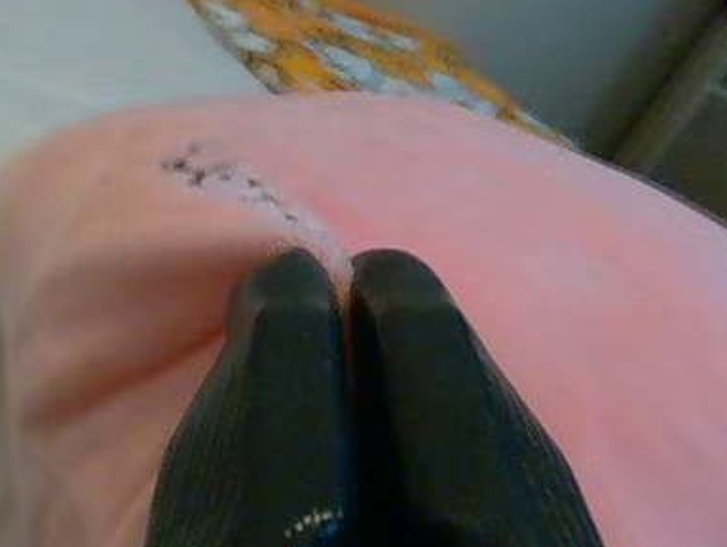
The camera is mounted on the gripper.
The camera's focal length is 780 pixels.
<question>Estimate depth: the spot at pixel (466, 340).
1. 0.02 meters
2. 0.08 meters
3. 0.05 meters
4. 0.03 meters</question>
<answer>2.</answer>
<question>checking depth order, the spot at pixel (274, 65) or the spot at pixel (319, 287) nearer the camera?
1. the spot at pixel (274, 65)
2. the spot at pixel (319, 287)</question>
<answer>2.</answer>
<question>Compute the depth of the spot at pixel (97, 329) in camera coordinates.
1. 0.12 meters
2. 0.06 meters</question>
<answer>1.</answer>
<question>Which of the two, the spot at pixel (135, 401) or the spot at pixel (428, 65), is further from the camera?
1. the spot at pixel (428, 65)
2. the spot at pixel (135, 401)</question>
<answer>1.</answer>
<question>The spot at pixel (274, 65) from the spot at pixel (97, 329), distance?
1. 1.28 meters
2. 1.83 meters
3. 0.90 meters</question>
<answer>3.</answer>
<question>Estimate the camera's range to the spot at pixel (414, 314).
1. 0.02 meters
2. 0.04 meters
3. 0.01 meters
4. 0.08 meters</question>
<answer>4.</answer>
